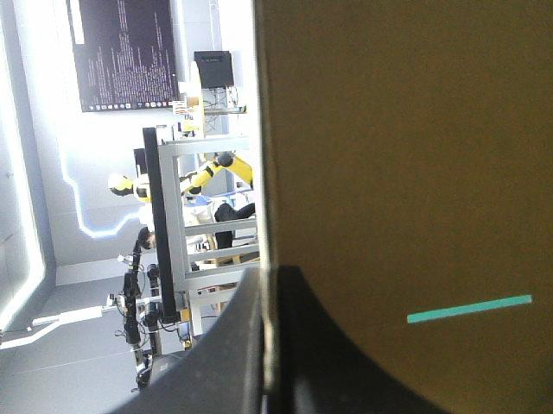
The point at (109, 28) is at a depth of 4.41 metres.
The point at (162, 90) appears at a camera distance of 4.56 metres.
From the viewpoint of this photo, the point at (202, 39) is 4.57 metres away.
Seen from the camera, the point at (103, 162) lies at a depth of 4.59 metres.
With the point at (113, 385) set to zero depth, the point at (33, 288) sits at 1.24 metres.
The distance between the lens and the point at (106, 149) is 4.57 metres.
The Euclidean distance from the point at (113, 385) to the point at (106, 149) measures 2.43 metres.
